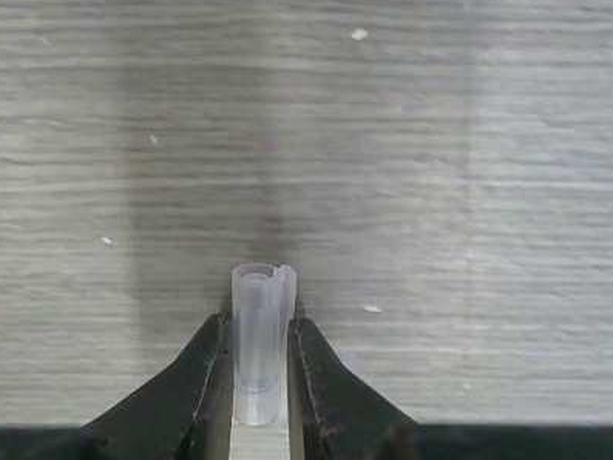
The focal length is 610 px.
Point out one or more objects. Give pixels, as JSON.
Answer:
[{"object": "small clear cap", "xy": [260, 337]}]

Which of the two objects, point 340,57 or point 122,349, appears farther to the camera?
point 122,349

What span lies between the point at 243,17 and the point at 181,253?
55mm

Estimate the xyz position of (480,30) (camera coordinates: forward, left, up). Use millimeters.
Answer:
(131, -36, 42)

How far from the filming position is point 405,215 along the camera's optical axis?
0.143 m

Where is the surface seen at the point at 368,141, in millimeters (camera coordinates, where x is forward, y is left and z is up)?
(137, -14, 20)

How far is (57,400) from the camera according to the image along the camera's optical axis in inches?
6.14

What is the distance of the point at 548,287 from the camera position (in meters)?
0.151

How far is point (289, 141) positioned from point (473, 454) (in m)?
0.109

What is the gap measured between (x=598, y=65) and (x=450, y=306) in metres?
0.063

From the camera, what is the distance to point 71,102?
0.132 metres

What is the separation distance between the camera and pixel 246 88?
132mm

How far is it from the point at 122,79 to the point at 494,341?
0.109 m

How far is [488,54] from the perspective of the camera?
132mm

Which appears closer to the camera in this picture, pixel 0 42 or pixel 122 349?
pixel 0 42

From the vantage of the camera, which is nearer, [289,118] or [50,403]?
[289,118]

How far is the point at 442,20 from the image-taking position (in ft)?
0.426

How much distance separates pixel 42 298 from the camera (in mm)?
146
